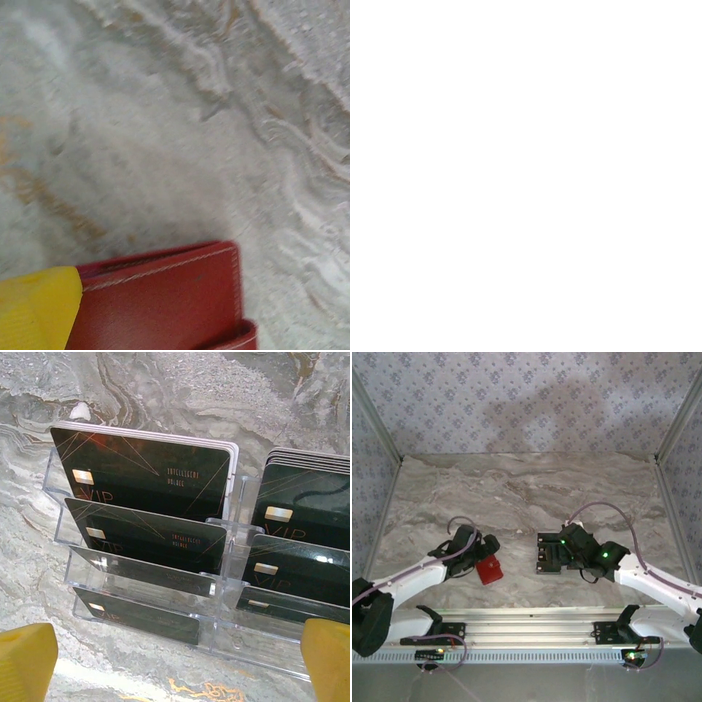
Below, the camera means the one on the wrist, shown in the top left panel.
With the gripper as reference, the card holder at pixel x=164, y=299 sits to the left.
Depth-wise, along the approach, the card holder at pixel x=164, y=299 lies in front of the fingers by 12 mm.
